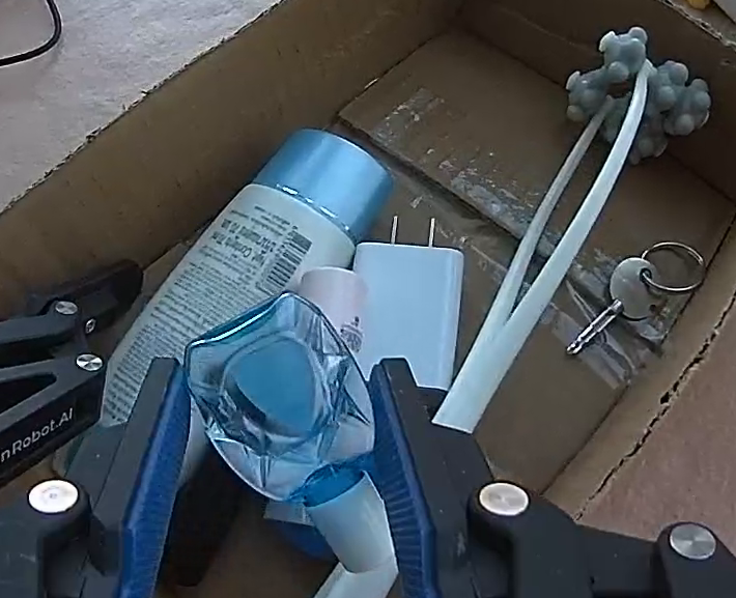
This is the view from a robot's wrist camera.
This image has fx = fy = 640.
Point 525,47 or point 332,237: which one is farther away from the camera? point 525,47
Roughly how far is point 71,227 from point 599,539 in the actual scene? around 182mm
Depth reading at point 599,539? around 80mm
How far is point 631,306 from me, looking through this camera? around 210mm
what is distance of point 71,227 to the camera around 195mm
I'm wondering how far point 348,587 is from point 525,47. around 224mm
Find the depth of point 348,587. around 149mm
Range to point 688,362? around 145mm
